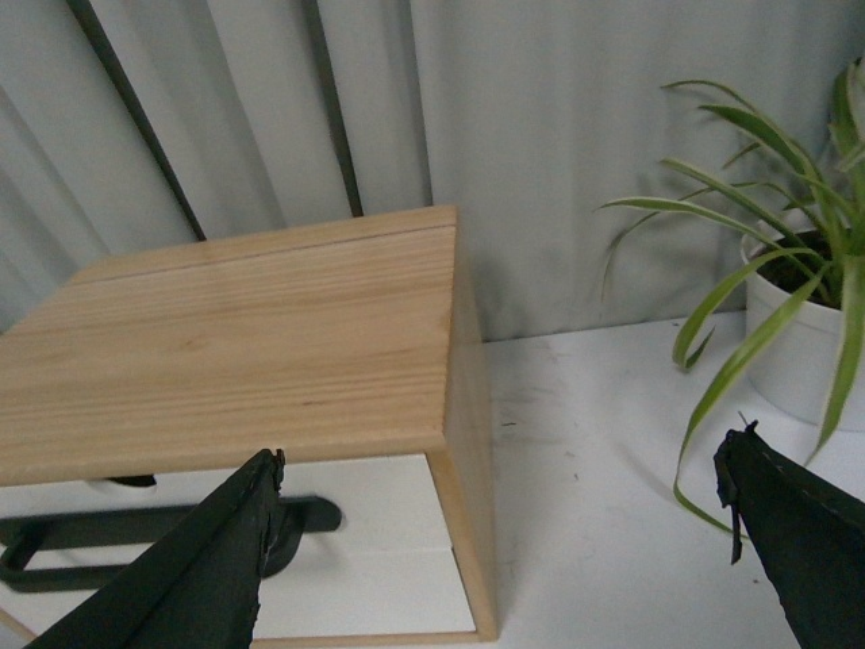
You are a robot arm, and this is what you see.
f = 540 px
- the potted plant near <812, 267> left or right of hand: right
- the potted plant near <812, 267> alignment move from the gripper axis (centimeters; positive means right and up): (29.4, -9.9)
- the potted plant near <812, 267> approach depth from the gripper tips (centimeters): 31.9
